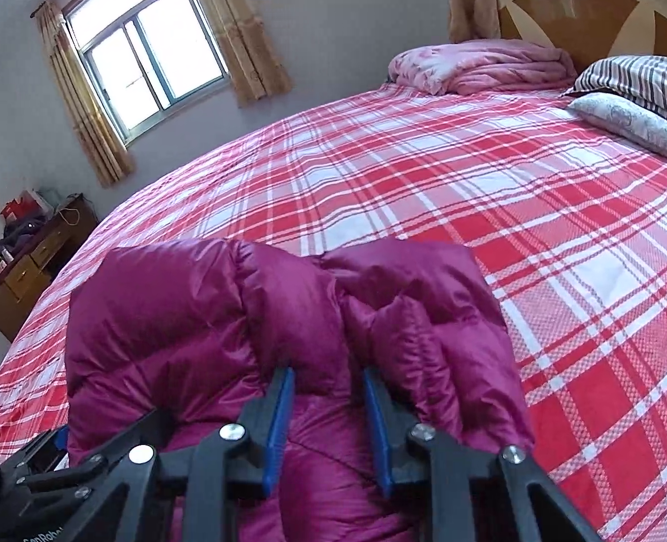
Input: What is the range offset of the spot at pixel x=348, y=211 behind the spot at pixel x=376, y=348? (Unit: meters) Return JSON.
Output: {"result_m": 0.197}
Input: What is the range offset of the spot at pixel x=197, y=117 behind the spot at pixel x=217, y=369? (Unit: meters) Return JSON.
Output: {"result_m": 1.604}
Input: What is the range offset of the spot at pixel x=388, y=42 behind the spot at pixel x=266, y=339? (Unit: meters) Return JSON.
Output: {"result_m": 1.424}
